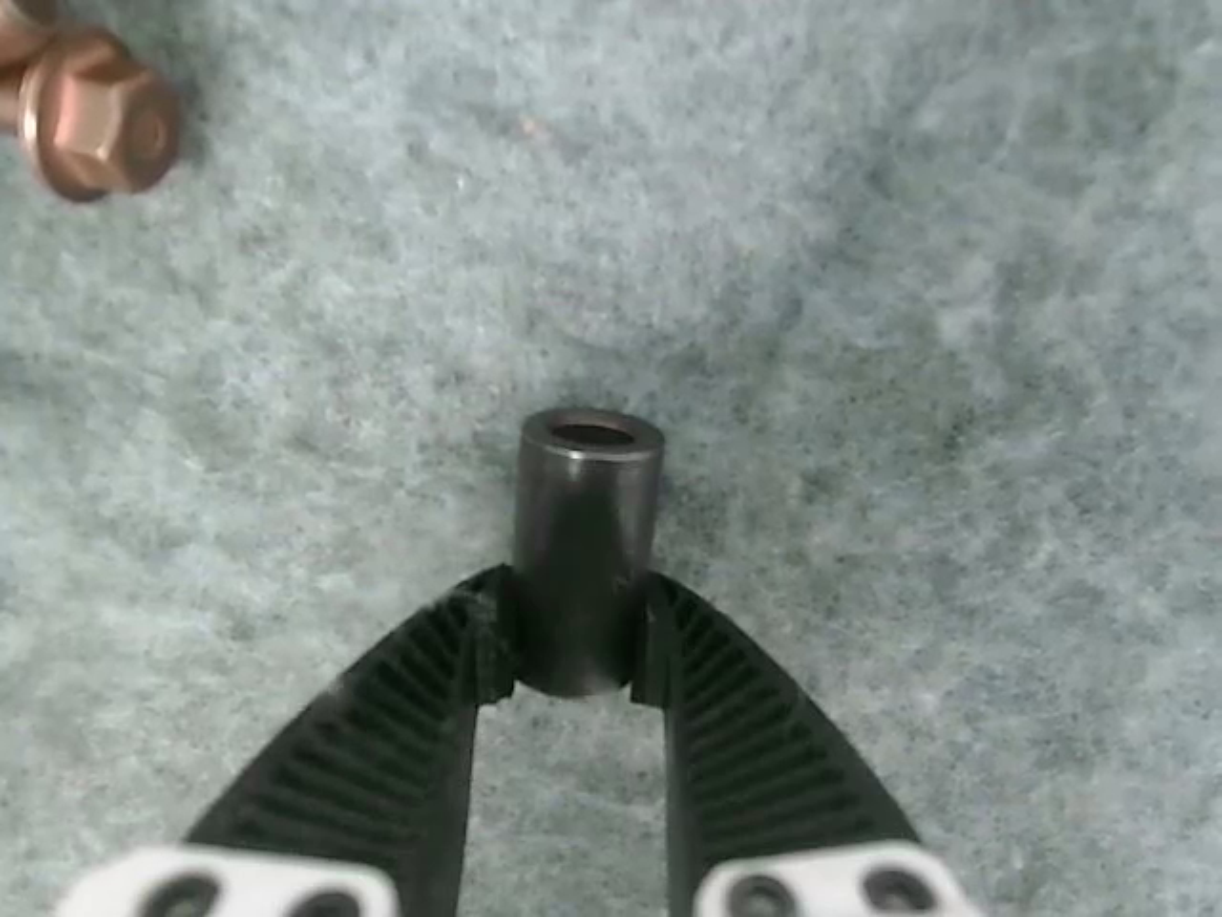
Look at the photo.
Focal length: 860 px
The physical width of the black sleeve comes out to 0.018 m.
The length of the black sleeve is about 0.039 m.
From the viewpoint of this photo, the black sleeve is 0.108 m away.
